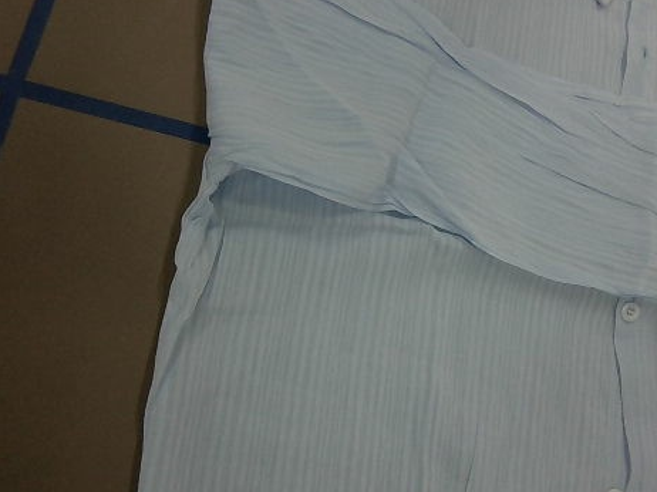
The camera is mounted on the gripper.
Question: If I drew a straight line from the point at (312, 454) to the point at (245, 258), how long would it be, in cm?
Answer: ~10.7 cm

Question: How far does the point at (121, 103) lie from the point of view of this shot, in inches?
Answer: ~14.1 in

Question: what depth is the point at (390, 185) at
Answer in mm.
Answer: ~387 mm

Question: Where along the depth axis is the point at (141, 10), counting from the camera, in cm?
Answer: ~37.6 cm

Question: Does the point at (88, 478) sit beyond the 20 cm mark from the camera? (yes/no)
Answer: yes

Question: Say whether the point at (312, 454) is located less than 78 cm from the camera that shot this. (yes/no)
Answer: yes

